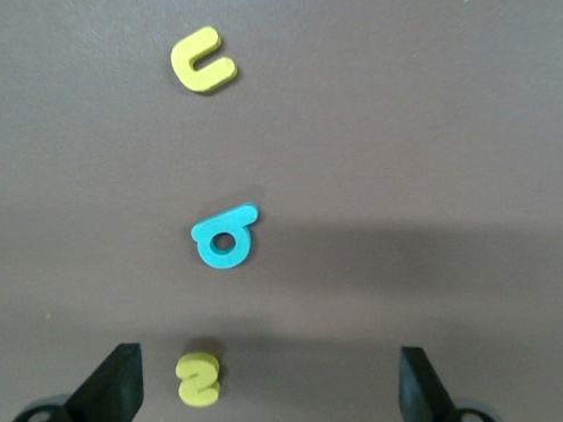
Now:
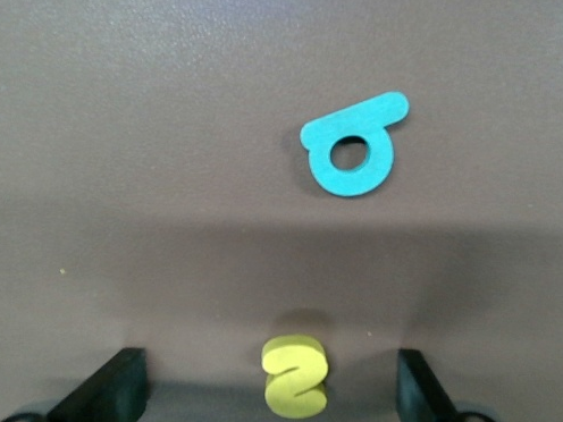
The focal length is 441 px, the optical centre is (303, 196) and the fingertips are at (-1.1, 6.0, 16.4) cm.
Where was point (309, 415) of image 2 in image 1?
[211, 403]
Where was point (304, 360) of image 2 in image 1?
[202, 369]
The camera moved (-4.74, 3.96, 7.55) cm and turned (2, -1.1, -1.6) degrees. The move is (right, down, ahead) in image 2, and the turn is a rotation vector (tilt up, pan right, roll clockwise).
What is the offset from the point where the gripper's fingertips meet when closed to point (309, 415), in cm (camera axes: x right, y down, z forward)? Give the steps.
Match in image 1: (211, 403)
Lens distortion: small
Corrected for the turn = (211, 403) rotated by (-2, 1.1, 1.6) degrees = (212, 419)
Disparity in x = 212 − 309 = -97 px
Pixels from centre = 212 − 303 = -91 px
Depth = (focal length × move right − pixels from centre × move ahead) ÷ disparity = (441 × (-4.74) − (-91) × 7.55) ÷ (-97) = (-2090.34 − (-687.05)) ÷ (-97) = -1403.29 ÷ (-97) = 14.5 cm
Right of the camera = (x − centre x) × depth ÷ focal length = (309 − 303) × 14.5 ÷ 441 = 0.2 cm
Down from the camera = (y − centre y) × depth ÷ focal length = (415 − 196) × 14.5 ÷ 441 = 7.2 cm
Offset = (right, down, depth) − fingertips = (0.2, 7.2, 14.5) − (-1.1, 6.0, 16.4) = (1.3, 1.2, -1.9) cm
Between the fingers? maybe
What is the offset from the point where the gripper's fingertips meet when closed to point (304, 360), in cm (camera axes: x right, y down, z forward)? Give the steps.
Match in image 1: (202, 369)
Lens distortion: small
Corrected for the turn = (202, 369) rotated by (-2, 1.1, 1.6) degrees = (204, 383)
Disparity in x = 204 − 304 = -100 px
Pixels from centre = 204 − 303 = -99 px
Depth = (focal length × move right − pixels from centre × move ahead) ÷ disparity = (441 × (-4.74) − (-99) × 7.55) ÷ (-100) = (-2090.34 − (-747.45)) ÷ (-100) = -1342.89 ÷ (-100) = 13.4 cm
Right of the camera = (x − centre x) × depth ÷ focal length = (304 − 303) × 13.4 ÷ 441 = 0.0 cm
Down from the camera = (y − centre y) × depth ÷ focal length = (360 − 196) × 13.4 ÷ 441 = 5.0 cm
Offset = (right, down, depth) − fingertips = (0.0, 5.0, 13.4) − (-1.1, 6.0, 16.4) = (1.1, -1.0, -3.0) cm
Between the fingers? maybe
